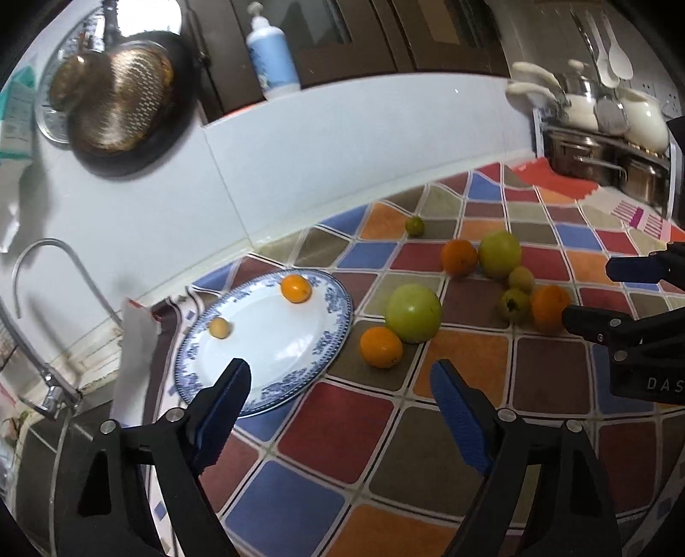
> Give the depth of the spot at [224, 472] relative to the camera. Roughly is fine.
That's 0.16 meters.
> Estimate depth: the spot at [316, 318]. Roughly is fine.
About 0.27 meters.
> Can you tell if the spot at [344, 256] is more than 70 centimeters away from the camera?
no
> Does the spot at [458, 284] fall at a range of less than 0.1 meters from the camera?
no
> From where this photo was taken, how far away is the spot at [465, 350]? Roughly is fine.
Approximately 0.19 meters.
